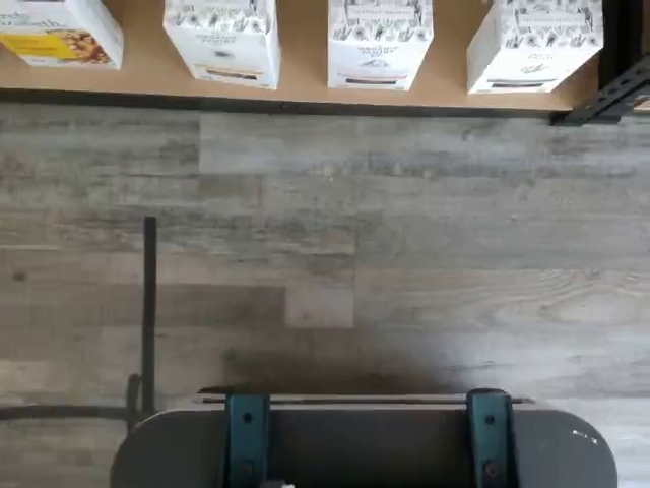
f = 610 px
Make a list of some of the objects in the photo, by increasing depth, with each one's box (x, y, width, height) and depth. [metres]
- white food box: [467, 0, 137, 94]; 0.718 m
- white food box: [328, 0, 106, 90]; 0.723 m
- white food box: [164, 0, 117, 89]; 0.737 m
- white food box: [0, 0, 124, 69]; 0.768 m

